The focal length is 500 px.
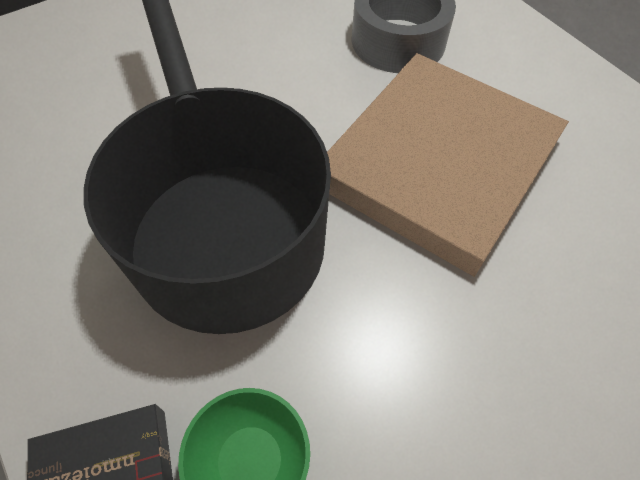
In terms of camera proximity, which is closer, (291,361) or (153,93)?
(291,361)

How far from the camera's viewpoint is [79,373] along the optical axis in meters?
0.374

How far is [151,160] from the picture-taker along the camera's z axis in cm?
41.9

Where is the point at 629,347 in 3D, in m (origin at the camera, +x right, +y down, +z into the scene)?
(0.238, 0.083, 0.388)

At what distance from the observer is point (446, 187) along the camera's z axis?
0.430m

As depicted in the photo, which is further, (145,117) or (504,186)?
(504,186)

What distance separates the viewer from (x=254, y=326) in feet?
1.277

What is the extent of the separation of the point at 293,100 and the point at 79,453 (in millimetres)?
366

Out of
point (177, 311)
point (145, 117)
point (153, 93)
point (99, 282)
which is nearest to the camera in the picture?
point (177, 311)

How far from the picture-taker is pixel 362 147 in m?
0.452

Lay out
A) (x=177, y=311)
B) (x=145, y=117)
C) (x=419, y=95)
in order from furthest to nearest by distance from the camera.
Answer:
(x=419, y=95) → (x=145, y=117) → (x=177, y=311)

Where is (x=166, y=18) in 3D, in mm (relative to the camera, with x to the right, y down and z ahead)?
(-127, -183, 417)

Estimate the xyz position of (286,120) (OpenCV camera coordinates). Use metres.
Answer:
(-0.026, -0.094, 0.396)

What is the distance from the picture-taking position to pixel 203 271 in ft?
1.358

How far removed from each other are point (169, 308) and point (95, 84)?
302mm

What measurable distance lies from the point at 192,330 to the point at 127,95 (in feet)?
0.900

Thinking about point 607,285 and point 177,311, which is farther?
point 607,285

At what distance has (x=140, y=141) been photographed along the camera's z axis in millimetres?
397

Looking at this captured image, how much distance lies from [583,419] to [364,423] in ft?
0.514

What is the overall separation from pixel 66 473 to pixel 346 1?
555 millimetres

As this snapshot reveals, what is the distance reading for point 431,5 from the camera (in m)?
0.552

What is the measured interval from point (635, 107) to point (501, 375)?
13.25 inches

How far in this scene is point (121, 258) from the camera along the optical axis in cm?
31.6
